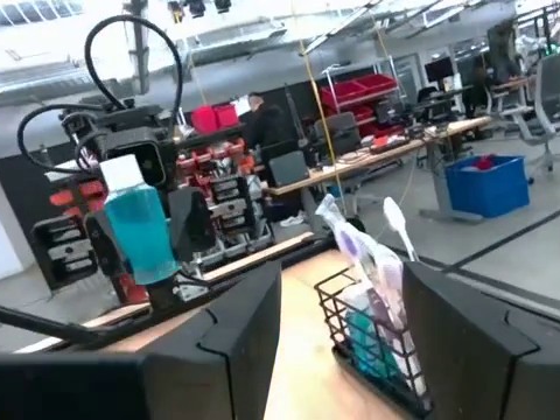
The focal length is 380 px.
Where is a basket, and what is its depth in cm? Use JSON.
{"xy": [366, 359], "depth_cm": 38.3}
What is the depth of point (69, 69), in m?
4.14
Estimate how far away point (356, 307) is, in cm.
37.6
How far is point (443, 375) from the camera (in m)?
0.08
